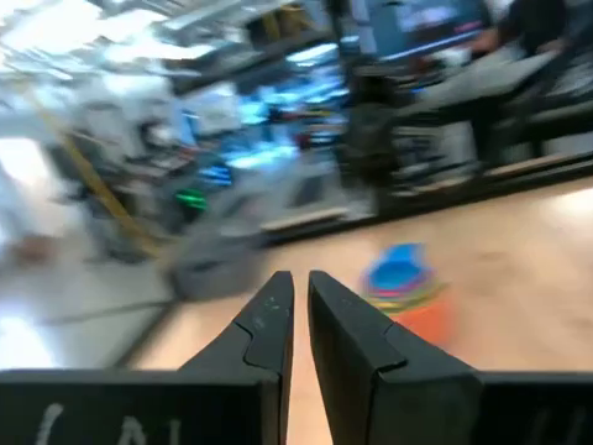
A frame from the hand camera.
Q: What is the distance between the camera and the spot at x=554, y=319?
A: 37.7 centimetres
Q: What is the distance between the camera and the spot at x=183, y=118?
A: 508.2 centimetres
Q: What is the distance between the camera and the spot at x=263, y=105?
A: 479.0 centimetres
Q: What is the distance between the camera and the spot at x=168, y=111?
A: 505.7 centimetres
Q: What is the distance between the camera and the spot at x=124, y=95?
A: 486.4 centimetres
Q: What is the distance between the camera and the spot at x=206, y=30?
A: 469.8 centimetres
